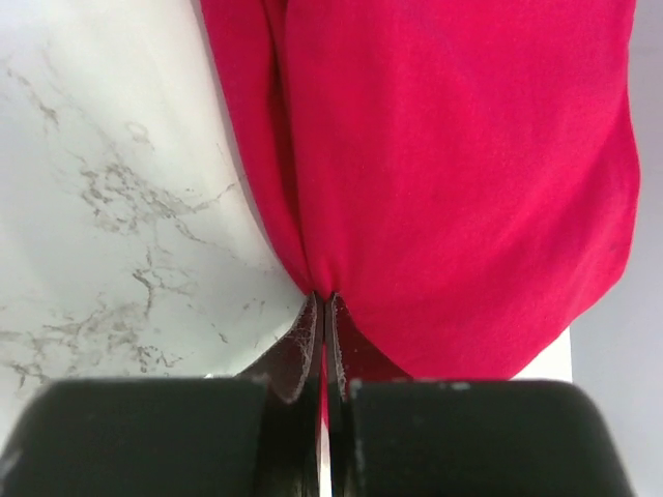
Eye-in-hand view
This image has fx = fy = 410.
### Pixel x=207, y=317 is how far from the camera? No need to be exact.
0.13m

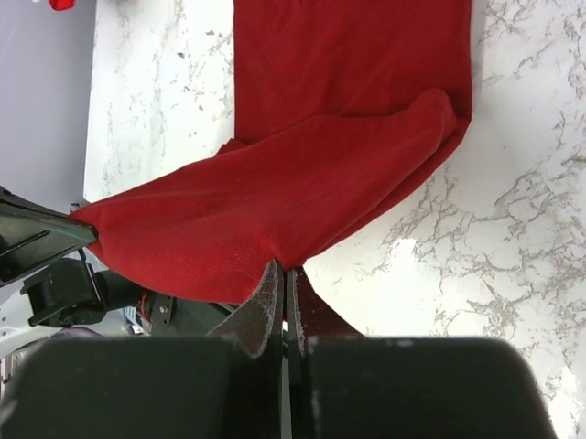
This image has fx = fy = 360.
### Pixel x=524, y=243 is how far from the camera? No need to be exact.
0.25m

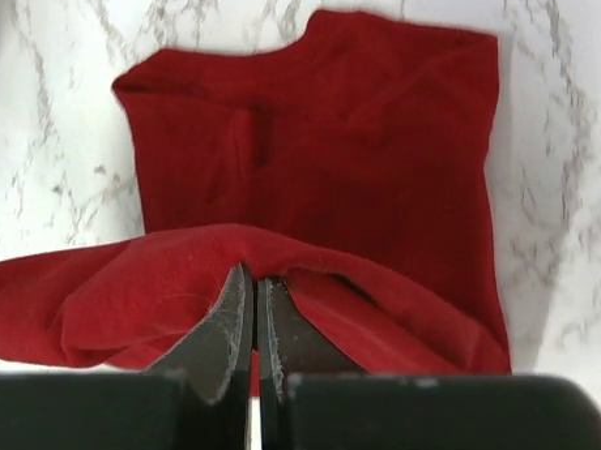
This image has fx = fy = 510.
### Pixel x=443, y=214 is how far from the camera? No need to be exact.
0.28m

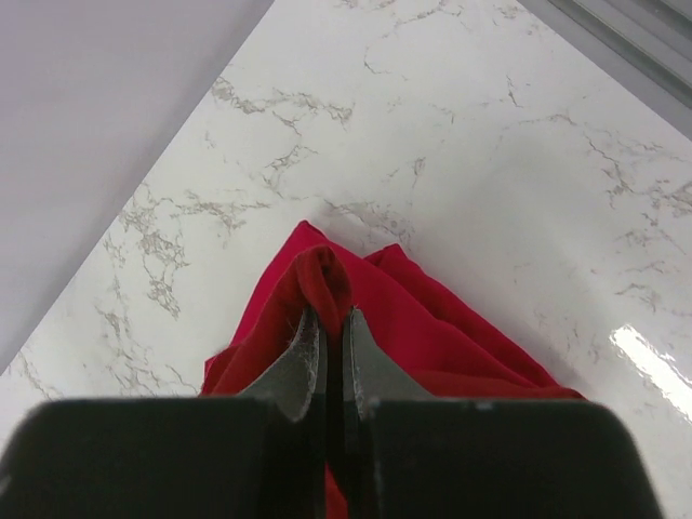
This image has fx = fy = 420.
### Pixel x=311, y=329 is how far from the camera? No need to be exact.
0.12m

